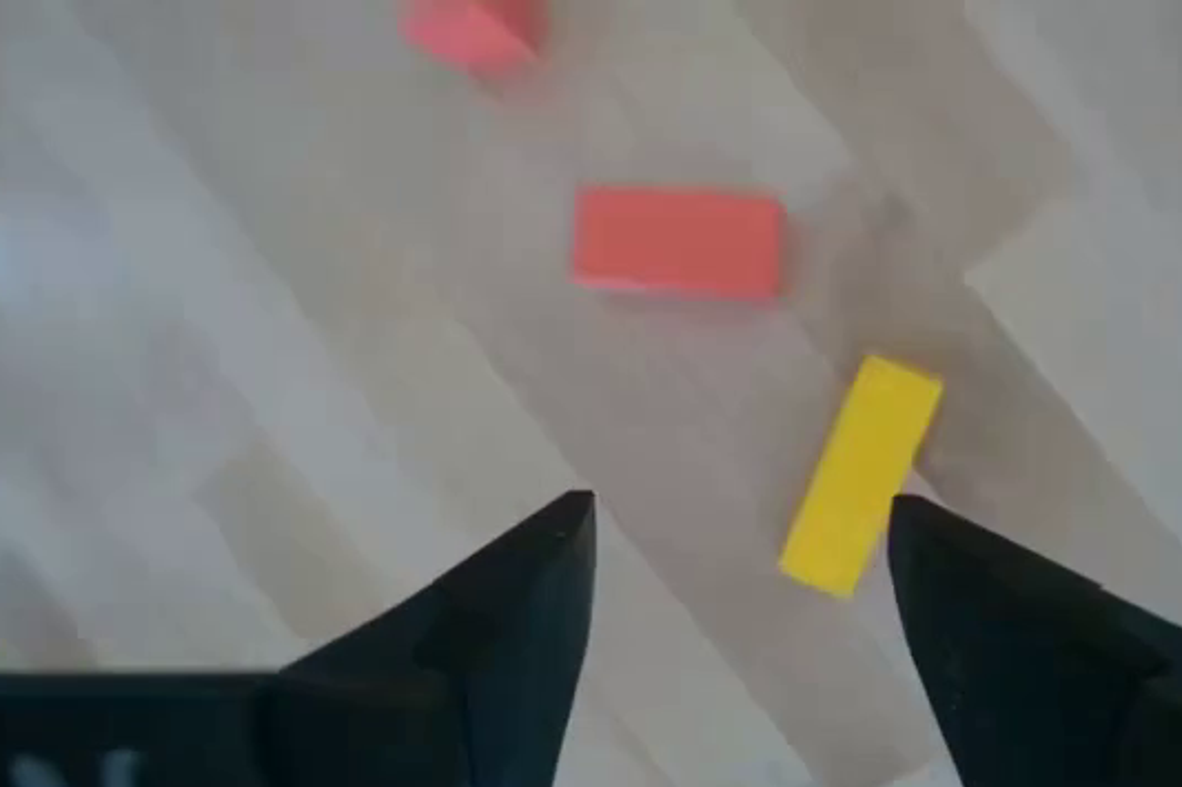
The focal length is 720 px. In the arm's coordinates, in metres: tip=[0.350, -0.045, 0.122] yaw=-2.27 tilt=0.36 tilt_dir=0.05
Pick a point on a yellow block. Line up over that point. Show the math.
Yellow block: pixel (859, 477)
Spot straight below the gripper: (809, 414)
Error right in the image ~ 0.016 m
Error up in the image ~ -0.018 m
Image right, in the arm's axes = (cos(yaw), sin(yaw)) = (cos(-2.27), sin(-2.27)) = (-0.644, -0.765)
Image up, in the arm's axes = (-sin(yaw), cos(yaw)) = (0.765, -0.644)
Move = error right * image right + error up * image up = 0.016 * (-0.644, -0.765) + (-0.018) * (0.765, -0.644) = (-0.024, -0.001) m
Target = tip + move = (0.350, -0.045) + (-0.024, -0.001) = (0.326, -0.046) m
Length of the move = sqrt((-0.024)**2 + (-0.001)**2) = 0.024 m
Lined up to begin with (within 0.02 m)? 0.024 >= 0.02, so no
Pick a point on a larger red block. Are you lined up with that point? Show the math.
Larger red block: pixel (677, 240)
Spot straight below the gripper: (809, 414)
Error right in the image ~ -0.037 m
Error up in the image ~ 0.054 m
Image right, in the arm's axes = (cos(yaw), sin(yaw)) = (cos(-2.27), sin(-2.27)) = (-0.644, -0.765)
Image up, in the arm's axes = (-sin(yaw), cos(yaw)) = (0.765, -0.644)
Move = error right * image right + error up * image up = -0.037 * (-0.644, -0.765) + 0.054 * (0.765, -0.644) = (0.065, -0.006) m
Target = tip + move = (0.350, -0.045) + (0.065, -0.006) = (0.415, -0.051) m
Length of the move = sqrt(0.065**2 + (-0.006)**2) = 0.065 m
Lined up (within 0.02 m)? 0.065 >= 0.02, so no
